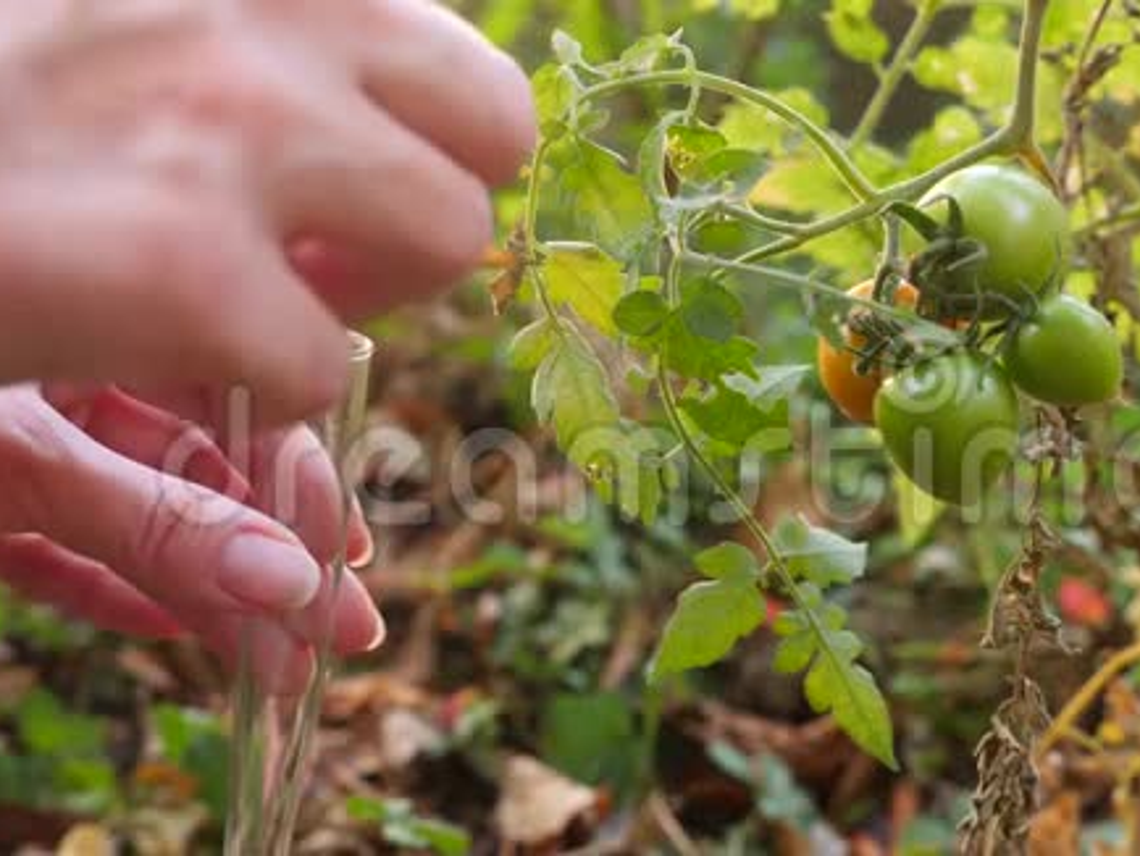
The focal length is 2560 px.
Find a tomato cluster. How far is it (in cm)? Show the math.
Location: (986, 342)
Edges: (910, 476), (1044, 187)
Apparent size = √((1044 - 910)² + (476 - 187)²) = 319 px
True size ≈ 7.4 cm
Depth = focal length × true size / apparent size = 2560 × 7.4 / 319 = 59.4 cm
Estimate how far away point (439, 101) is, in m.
0.502
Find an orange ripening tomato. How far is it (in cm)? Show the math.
Location: (844, 363)
Edges: (836, 408), (899, 284)
Apparent size = √((899 - 836)² + (408 - 284)²) = 139 px
True size ≈ 3.6 cm
Depth = focal length × true size / apparent size = 2560 × 3.6 / 139 = 66.3 cm
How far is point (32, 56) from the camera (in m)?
0.473
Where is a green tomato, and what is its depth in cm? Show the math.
Location: (996, 237)
Edges: (996, 166), (996, 316)
Apparent size = 316 - 166 = 150 px
True size ≈ 3.5 cm
Depth = focal length × true size / apparent size = 2560 × 3.5 / 150 = 59.7 cm
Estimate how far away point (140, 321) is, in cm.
46.6
